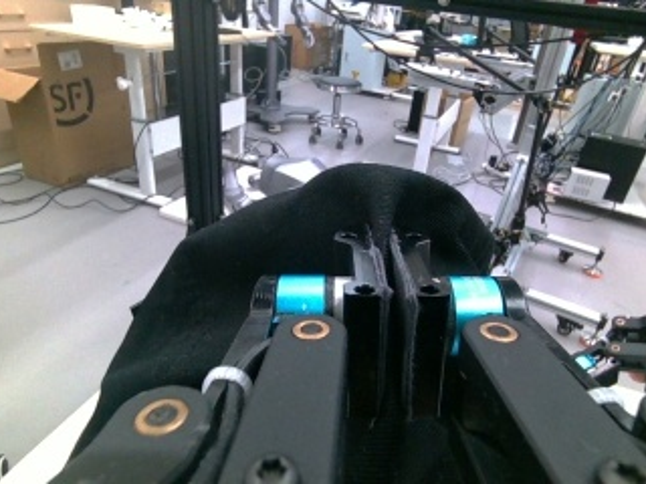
| cardboard box position in the image | <67, 111> |
| relative depth the spot at <112, 243> wrt the spot at <186, 69> | 0.7 meters |
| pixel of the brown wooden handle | Brown wooden handle not visible |
